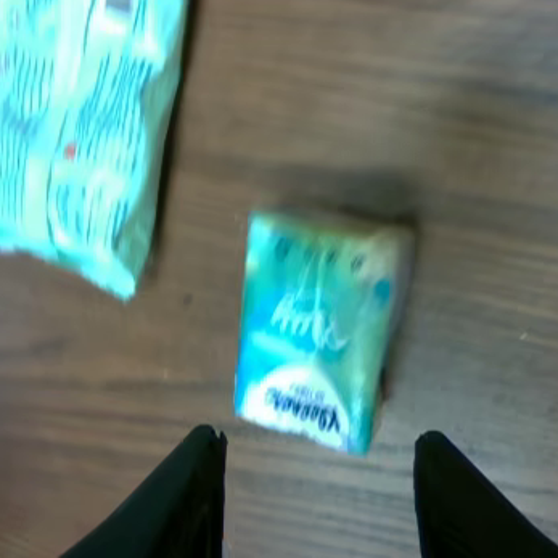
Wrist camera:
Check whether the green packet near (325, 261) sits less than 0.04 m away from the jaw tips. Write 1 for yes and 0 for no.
0
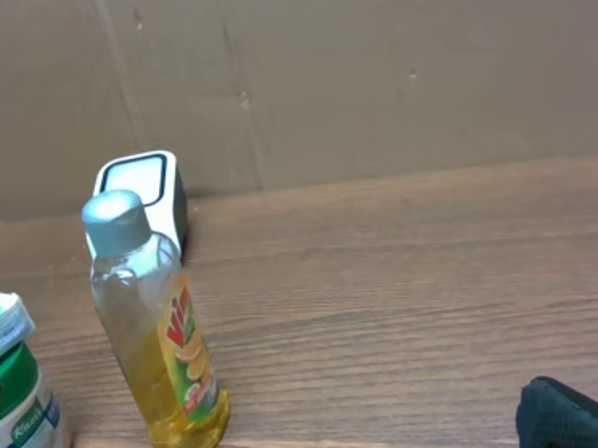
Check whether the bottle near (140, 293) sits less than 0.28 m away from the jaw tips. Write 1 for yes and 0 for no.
1
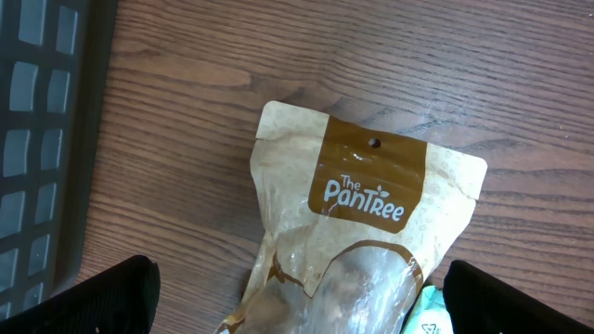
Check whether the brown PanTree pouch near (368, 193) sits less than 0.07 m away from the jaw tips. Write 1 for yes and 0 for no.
0
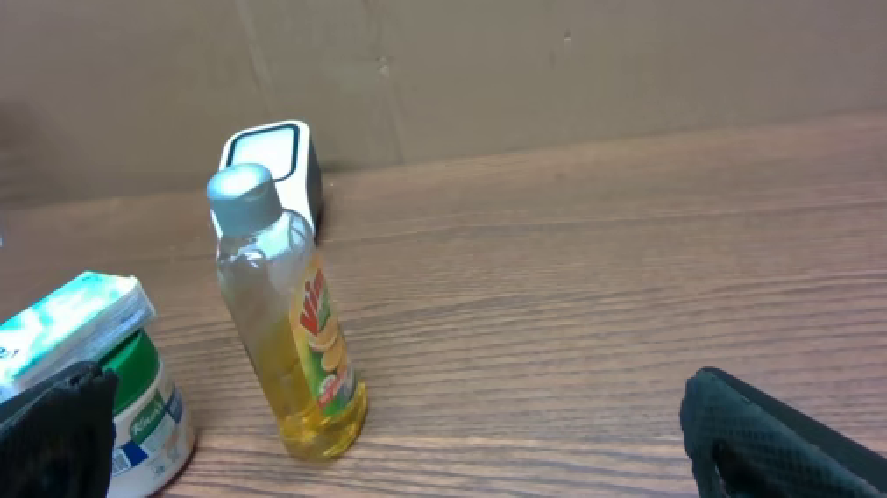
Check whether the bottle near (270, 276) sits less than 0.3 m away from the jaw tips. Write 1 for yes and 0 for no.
1
